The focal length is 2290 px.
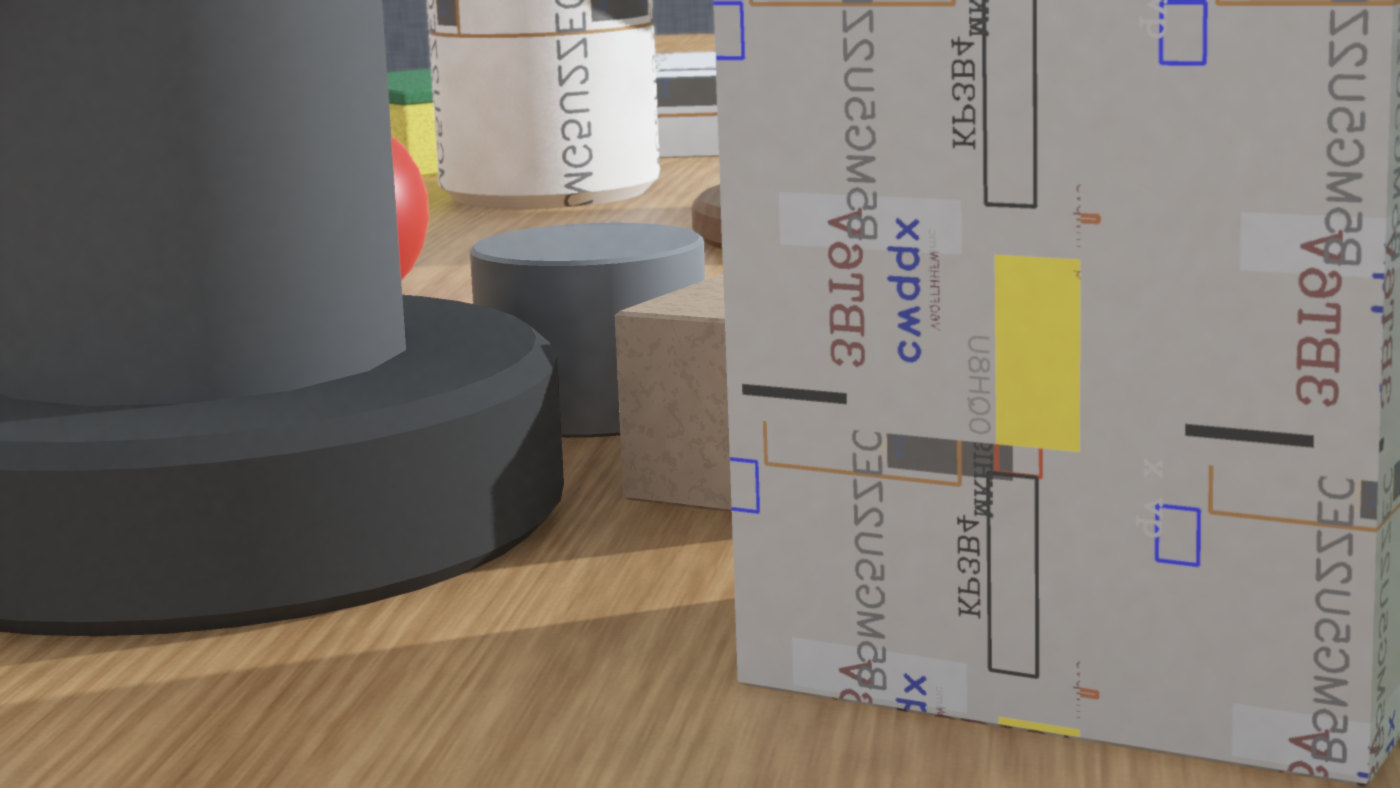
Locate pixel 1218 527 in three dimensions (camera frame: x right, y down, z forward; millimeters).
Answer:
(72, 19, 318)

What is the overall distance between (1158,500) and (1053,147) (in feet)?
0.169

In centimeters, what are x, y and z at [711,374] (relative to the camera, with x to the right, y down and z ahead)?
(0.2, -0.4, 45.3)

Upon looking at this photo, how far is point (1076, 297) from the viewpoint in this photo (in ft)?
1.052

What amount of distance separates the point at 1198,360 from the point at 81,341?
8.12 inches

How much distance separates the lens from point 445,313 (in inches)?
19.29

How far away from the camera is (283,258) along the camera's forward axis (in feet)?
1.372

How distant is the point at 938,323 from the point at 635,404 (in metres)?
0.141

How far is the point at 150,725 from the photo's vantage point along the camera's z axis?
357 mm

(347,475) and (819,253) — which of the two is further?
(347,475)

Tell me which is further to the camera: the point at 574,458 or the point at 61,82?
the point at 574,458

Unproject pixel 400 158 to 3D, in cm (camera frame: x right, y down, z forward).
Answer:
(-8.8, -6.9, 67.1)

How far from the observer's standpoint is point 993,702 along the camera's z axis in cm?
34.1

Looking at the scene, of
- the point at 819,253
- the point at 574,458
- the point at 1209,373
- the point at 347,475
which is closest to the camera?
the point at 1209,373

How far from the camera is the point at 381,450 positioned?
40.3 cm

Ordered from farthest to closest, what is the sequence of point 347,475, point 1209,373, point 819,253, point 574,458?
point 574,458
point 347,475
point 819,253
point 1209,373

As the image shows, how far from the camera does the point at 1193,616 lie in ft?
1.058

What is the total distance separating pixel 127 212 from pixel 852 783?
0.173 metres

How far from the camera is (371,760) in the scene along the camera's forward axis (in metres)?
0.339

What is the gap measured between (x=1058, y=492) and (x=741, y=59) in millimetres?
79

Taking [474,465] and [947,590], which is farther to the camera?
[474,465]

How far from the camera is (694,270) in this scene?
52.9 centimetres

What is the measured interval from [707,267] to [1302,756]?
0.429 m
